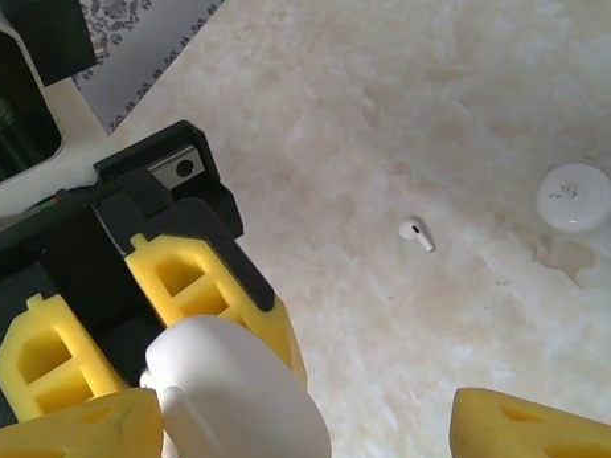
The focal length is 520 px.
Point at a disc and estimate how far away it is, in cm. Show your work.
Position in the image: (575, 197)
Opposite edges: (575, 164), (575, 232)
Size in pixels = 232 - 164 = 68 px
Real size ~ 4.8 cm
Distance from the camera = focal length * real size / size in pixels = 520 * 4.8 / 68 = 36.7 cm
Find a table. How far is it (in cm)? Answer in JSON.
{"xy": [516, 27], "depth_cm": 44.4}
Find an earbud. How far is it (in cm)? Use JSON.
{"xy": [417, 234], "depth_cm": 40.7}
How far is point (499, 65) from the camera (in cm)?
43.8
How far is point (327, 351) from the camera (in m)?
0.416
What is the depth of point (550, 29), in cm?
42.7
